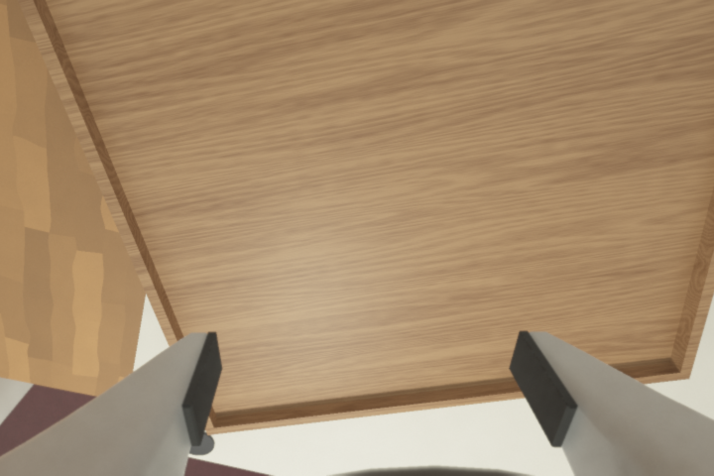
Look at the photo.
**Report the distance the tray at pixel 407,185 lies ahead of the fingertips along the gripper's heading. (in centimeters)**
About 10.3 cm.

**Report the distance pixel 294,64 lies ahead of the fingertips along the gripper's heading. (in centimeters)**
About 10.5 cm.

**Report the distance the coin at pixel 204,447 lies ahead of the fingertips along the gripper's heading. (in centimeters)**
About 9.9 cm.

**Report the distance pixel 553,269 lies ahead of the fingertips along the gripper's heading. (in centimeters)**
About 10.2 cm.

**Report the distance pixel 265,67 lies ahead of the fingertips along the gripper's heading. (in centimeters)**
About 10.5 cm.

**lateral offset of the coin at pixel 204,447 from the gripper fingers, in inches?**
Left: 3.6 in.

